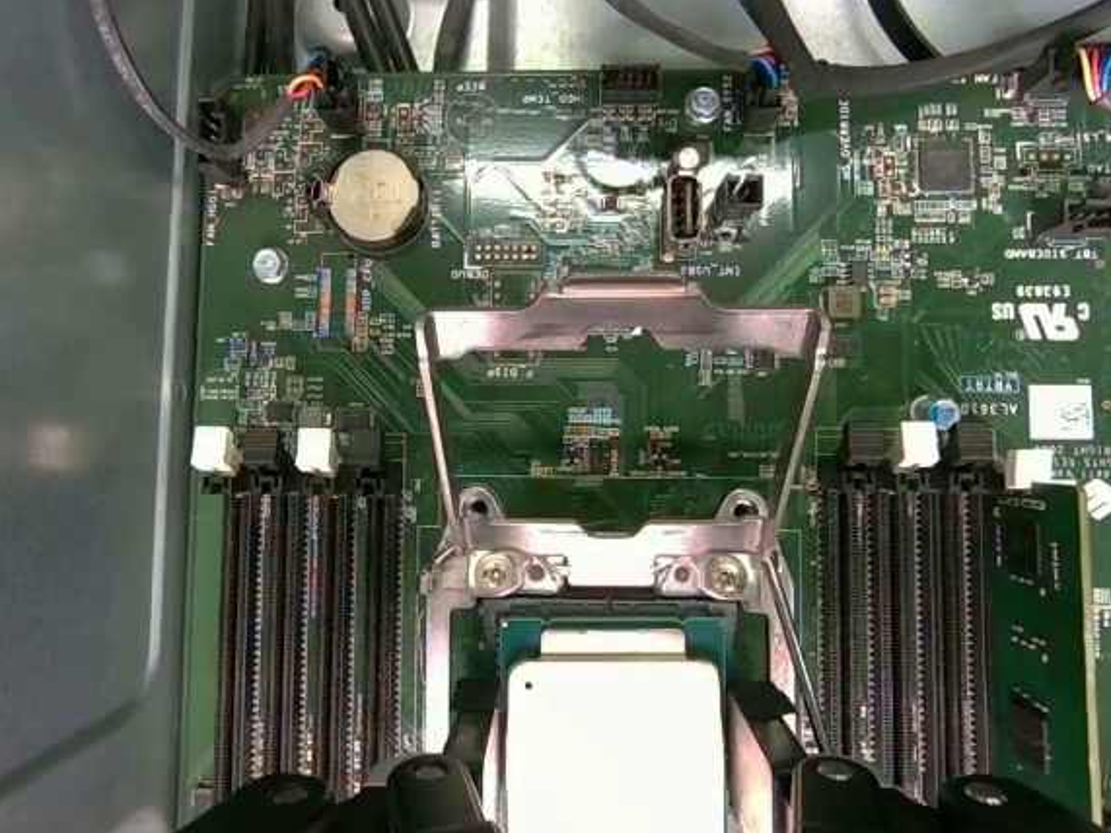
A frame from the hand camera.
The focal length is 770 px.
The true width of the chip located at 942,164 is 0.5 inches.
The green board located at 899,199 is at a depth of 6.5 inches.
